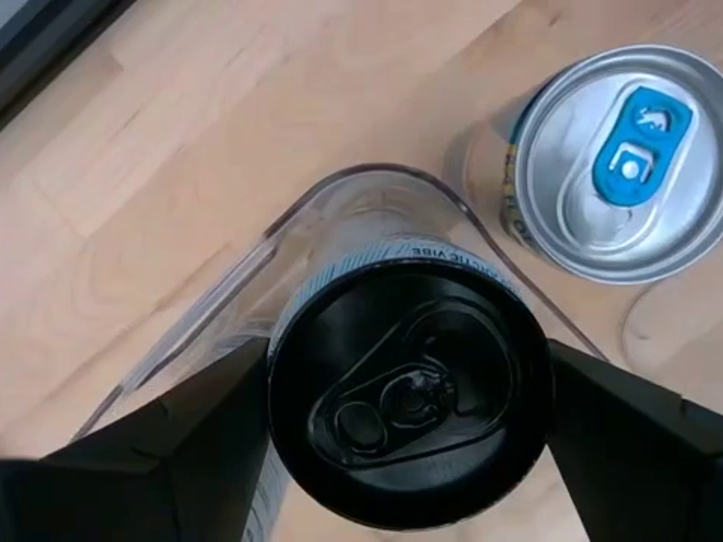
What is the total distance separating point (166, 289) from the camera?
260mm

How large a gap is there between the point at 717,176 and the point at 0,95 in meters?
0.29

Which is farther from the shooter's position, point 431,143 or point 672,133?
point 431,143

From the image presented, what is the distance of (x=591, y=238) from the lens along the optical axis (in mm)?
109

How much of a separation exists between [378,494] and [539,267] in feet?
0.60

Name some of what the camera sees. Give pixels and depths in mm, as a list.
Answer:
- dark-topped can [408,395]: 91 mm

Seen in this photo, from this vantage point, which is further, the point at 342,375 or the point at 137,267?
the point at 137,267

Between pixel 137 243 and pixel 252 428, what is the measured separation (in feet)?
0.67

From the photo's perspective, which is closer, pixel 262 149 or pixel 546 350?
pixel 546 350

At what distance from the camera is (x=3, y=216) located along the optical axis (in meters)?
0.26

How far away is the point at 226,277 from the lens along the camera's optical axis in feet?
0.84

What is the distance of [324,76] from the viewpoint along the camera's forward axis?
0.771 ft

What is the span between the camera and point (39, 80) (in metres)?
0.24

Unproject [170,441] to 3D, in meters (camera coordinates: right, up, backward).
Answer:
(-0.023, -0.021, -0.060)

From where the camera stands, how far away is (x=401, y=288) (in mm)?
89

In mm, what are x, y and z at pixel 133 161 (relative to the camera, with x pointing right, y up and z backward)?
(-116, 55, -249)

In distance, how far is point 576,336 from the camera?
0.25 m

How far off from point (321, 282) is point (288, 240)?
16.2 cm
